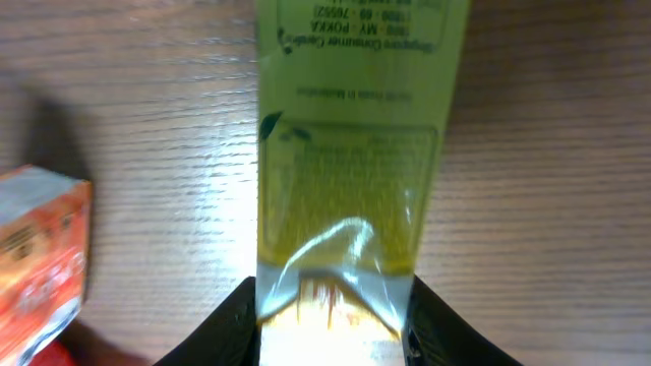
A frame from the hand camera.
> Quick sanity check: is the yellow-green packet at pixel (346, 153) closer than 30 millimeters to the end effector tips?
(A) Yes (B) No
(B)
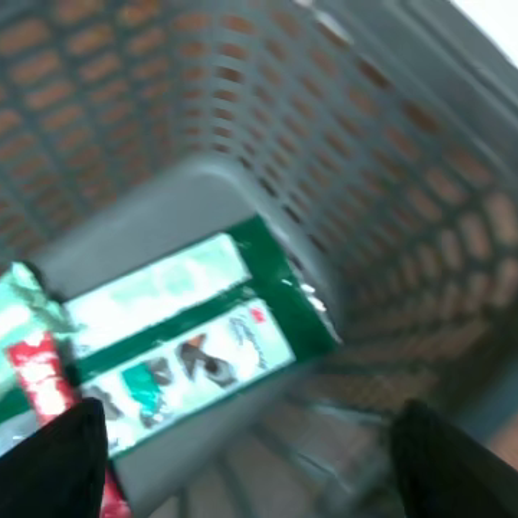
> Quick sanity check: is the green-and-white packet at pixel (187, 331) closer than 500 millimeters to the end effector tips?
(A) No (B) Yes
(B)
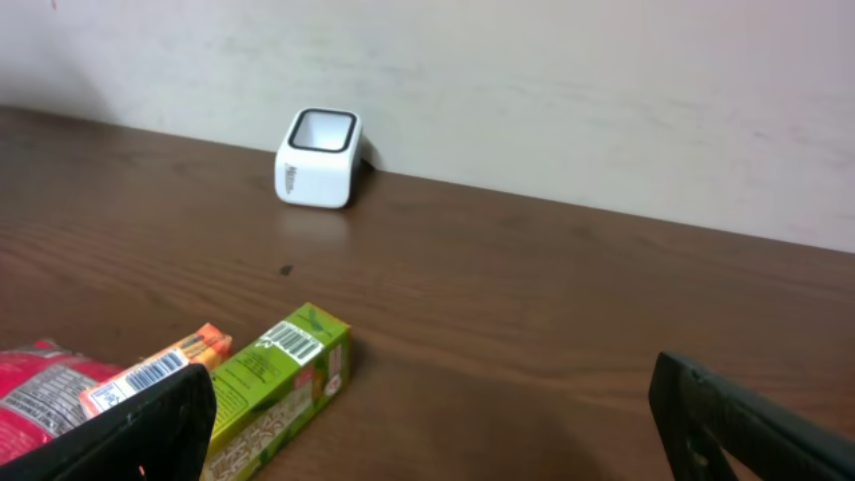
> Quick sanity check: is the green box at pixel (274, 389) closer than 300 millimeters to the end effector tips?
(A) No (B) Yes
(B)
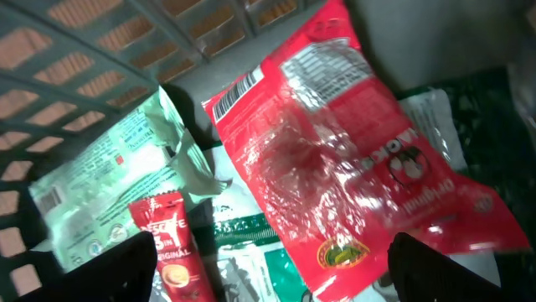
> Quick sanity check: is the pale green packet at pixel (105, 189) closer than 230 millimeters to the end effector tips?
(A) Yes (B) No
(A)
